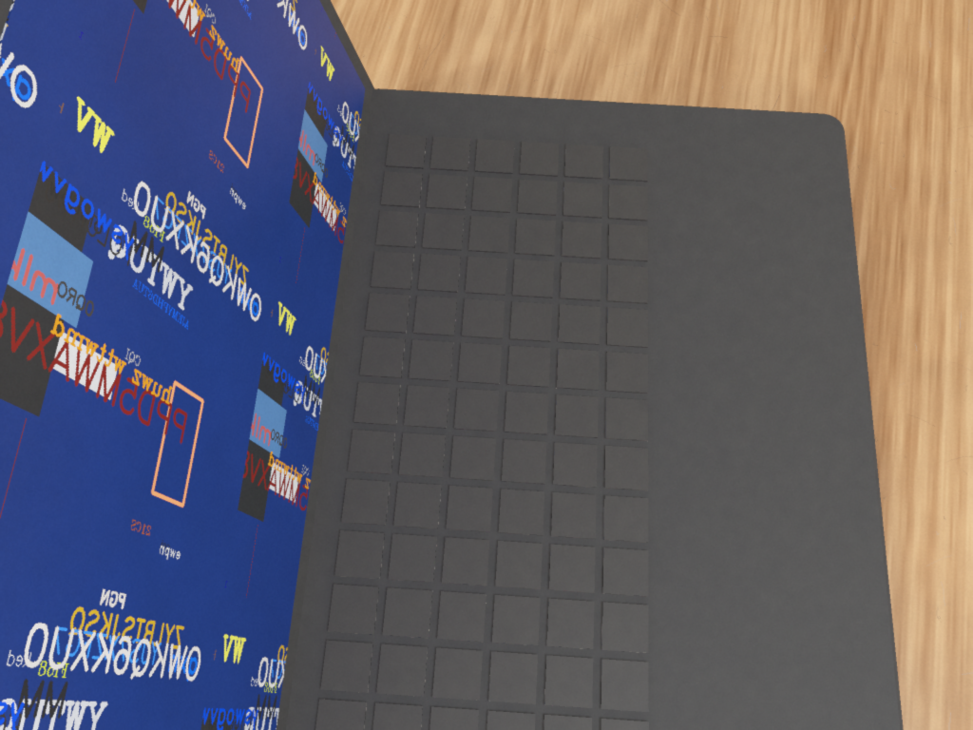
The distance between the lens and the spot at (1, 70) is 18 centimetres.
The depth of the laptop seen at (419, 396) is 34 centimetres.
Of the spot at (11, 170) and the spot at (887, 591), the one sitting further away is the spot at (887, 591).
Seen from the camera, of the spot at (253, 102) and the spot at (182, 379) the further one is the spot at (253, 102).
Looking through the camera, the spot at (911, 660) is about 32 centimetres away.
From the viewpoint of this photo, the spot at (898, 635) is 32 centimetres away.
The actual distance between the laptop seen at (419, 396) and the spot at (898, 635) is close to 19 centimetres.
